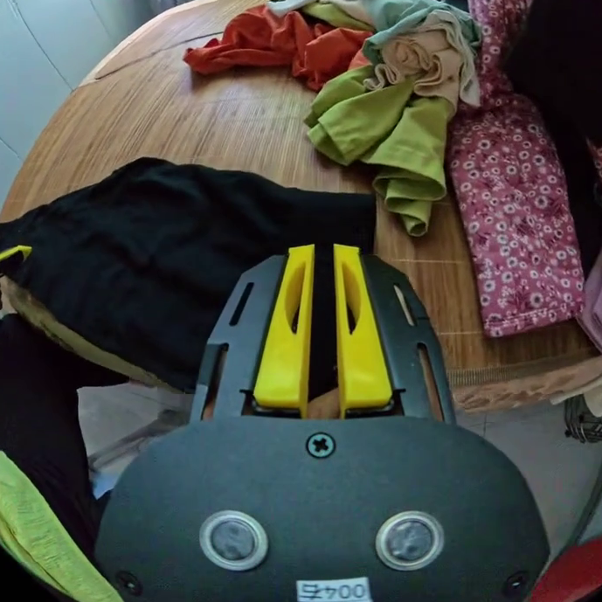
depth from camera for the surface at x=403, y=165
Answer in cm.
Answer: Around 28.7 cm.
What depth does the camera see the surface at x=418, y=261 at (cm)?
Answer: Around 31.8 cm.
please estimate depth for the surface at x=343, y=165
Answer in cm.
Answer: Around 37.3 cm.
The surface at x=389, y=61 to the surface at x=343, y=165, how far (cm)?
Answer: Around 22.0 cm.
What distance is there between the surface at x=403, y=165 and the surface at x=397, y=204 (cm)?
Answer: Around 5.9 cm.
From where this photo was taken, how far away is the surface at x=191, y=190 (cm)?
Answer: Around 35.7 cm.
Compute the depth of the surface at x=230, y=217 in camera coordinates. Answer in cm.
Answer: Around 34.3 cm.
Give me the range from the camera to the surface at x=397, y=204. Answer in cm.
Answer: Around 32.2 cm.
